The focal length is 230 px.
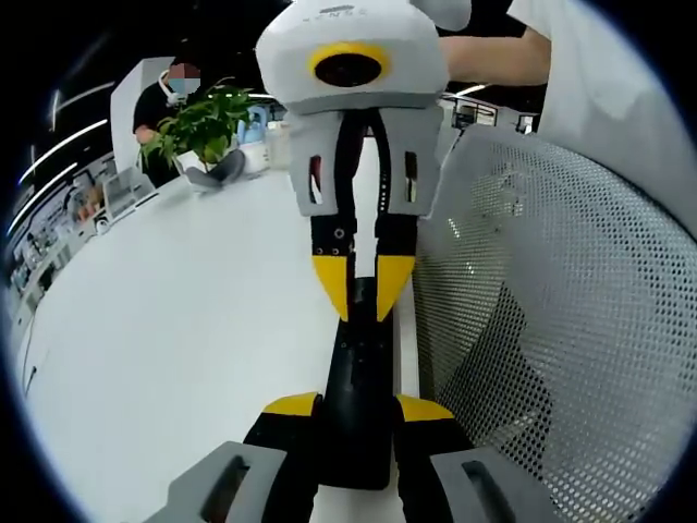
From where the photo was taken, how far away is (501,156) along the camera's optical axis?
16.6 cm

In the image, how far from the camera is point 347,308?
145mm

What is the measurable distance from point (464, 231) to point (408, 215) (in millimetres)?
117

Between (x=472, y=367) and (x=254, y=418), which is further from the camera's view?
(x=472, y=367)

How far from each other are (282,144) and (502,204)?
0.550 metres

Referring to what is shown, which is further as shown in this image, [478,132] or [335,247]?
[478,132]

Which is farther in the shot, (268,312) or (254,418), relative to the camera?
(268,312)

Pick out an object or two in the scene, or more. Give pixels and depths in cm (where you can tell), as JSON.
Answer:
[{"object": "table", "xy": [164, 327], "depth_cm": 15.8}, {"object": "remote", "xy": [357, 392], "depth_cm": 11.8}, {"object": "mesh chair", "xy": [555, 327]}]

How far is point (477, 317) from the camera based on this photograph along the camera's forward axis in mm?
166

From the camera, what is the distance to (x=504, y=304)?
0.149 metres

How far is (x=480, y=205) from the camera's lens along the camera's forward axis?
0.622ft

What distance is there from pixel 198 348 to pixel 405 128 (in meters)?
0.210

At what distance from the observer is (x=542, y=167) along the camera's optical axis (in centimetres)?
12.5

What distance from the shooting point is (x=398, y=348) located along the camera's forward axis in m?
0.154

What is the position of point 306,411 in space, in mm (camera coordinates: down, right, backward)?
(55, -24, -87)

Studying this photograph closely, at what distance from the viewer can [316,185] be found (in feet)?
0.392

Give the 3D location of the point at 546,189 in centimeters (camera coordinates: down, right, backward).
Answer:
(-7.3, 14.3, -12.4)

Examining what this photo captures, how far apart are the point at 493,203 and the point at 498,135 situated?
7.9 cm
